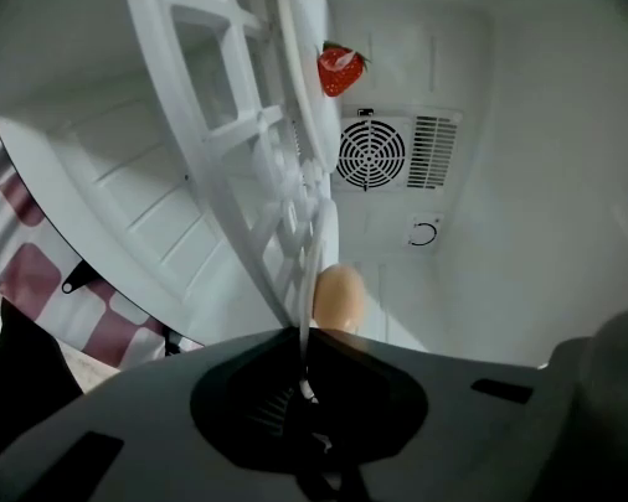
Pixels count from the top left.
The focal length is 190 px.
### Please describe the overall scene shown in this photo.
The photo shows the inside of a white compartment, with a white lattice-like rack or basket and a round grille beside a slatted panel. A red fruit with green leaves and a smooth, light brown rounded object are also visible. A dark gripper occupies the lower part of the view, and a patterned fabric in dark pink and white appears at the left.

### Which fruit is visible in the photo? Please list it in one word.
Strawberry

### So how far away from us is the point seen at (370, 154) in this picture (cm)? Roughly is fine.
18cm

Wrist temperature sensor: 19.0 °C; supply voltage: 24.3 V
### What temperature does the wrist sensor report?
19.0 °C

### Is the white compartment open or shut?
The white compartment is open, as its interior is visible.

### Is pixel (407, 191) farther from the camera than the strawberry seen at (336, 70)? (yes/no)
yes

